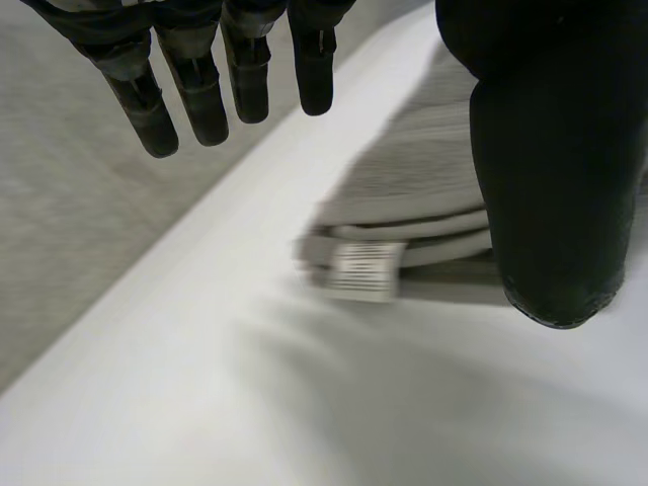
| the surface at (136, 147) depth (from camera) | 60 centimeters |
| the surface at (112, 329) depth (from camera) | 46 centimeters |
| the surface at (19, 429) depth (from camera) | 39 centimeters |
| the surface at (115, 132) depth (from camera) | 58 centimeters |
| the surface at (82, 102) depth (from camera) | 55 centimeters |
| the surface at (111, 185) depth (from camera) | 58 centimeters |
